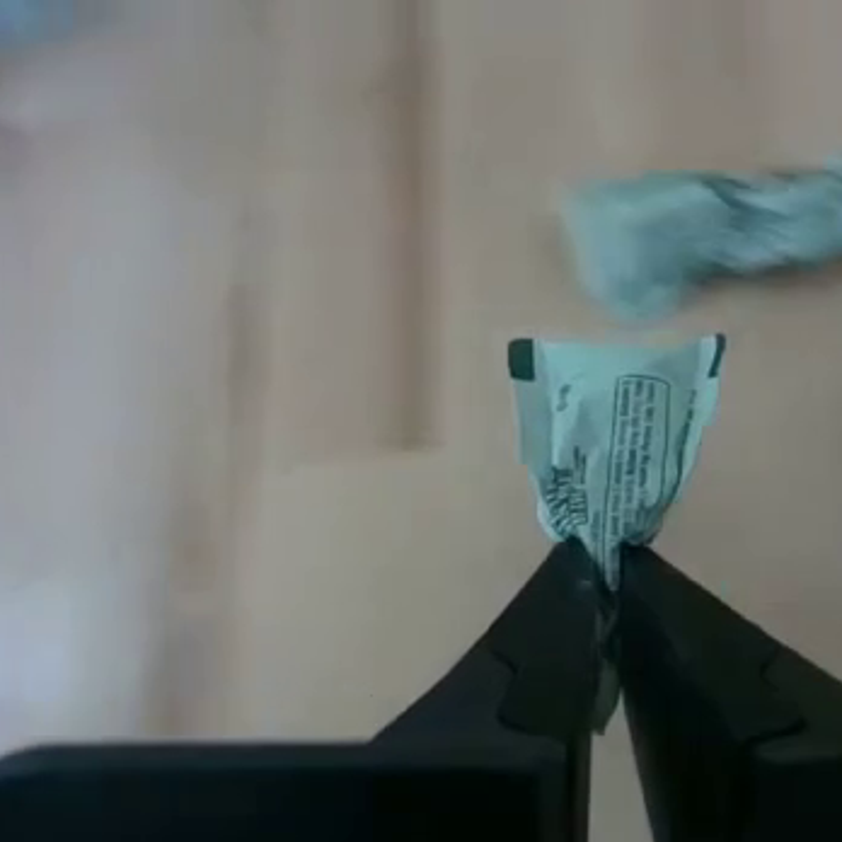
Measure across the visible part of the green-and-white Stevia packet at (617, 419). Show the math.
True size ≈ 2.8 cm
Edges: (616, 347), (621, 547)
Apparent size = √((621 − 616)² + (547 − 347)²) = 200 px
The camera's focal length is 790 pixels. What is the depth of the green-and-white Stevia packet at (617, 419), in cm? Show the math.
Distance from the camera = focal length × true size ÷ apparent size = 790 × 2.8 ÷ 200 = 11.1 cm
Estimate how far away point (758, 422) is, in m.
0.139
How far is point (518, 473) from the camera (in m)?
0.149
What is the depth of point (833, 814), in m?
0.044
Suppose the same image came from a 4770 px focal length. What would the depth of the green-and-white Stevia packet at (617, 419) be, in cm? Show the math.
Distance from the camera = focal length × true size ÷ apparent size = 4770 × 2.8 ÷ 200 = 66.8 cm
